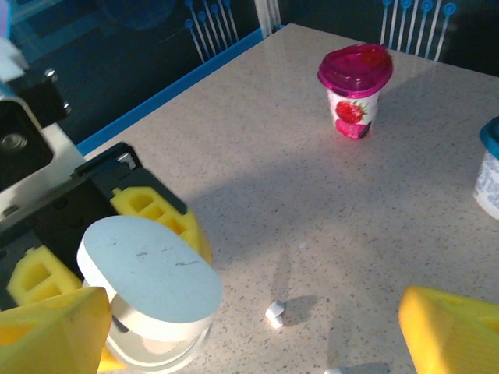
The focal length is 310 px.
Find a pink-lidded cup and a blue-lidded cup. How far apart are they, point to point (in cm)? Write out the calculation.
Pink-lidded cup: at (354, 73), depth: about 38.6 cm
Blue-lidded cup: at (486, 194), depth: about 33.2 cm
Offset across the image: about 19.9 cm
Depth offset = 38.6 - 33.2 = 5.4 cm
Distance = sqrt(offset across the image^2 + depth offset^2) = sqrt(19.9^2 + 5.4^2) = 20.6 cm
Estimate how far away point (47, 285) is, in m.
0.126
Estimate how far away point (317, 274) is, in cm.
35.0
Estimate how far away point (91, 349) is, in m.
0.083
